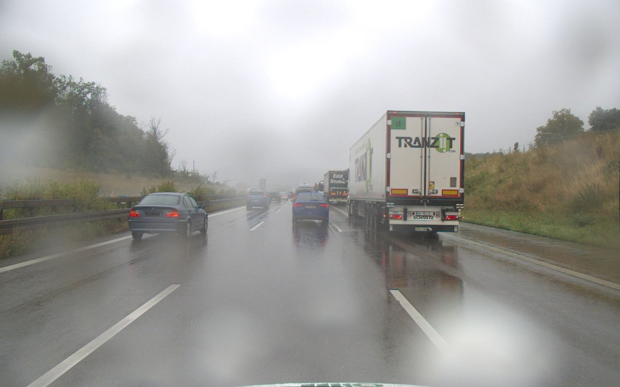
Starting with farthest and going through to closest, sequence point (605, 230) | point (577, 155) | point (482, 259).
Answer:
1. point (577, 155)
2. point (605, 230)
3. point (482, 259)

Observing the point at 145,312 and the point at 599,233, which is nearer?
the point at 145,312

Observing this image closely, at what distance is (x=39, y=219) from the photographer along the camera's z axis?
1377 cm

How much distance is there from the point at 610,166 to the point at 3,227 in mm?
26186

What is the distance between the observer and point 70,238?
1468 centimetres

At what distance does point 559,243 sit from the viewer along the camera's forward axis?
18.3m

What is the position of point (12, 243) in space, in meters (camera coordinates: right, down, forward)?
(-6.99, 1.18, 12.03)

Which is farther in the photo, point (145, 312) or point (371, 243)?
point (371, 243)

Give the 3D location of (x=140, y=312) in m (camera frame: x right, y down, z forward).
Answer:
(-2.19, 1.47, 6.56)

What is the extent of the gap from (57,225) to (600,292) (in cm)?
1318

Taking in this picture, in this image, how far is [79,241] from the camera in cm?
1535

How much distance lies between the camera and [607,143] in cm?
2969

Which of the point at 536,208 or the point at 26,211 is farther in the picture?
the point at 536,208

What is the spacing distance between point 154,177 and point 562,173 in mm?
24396

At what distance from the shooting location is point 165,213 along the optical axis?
15.1 meters

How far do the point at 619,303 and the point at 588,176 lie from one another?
22060 millimetres

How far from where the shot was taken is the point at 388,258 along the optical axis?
17015mm

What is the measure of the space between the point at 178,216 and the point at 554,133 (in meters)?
42.1

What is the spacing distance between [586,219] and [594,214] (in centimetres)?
83

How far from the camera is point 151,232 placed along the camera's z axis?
15.1 metres

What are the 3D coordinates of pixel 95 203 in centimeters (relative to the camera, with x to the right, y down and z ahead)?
(-727, 40, 1721)

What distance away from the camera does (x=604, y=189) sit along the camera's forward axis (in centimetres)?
2396

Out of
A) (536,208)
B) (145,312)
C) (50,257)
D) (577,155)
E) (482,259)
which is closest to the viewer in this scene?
(145,312)
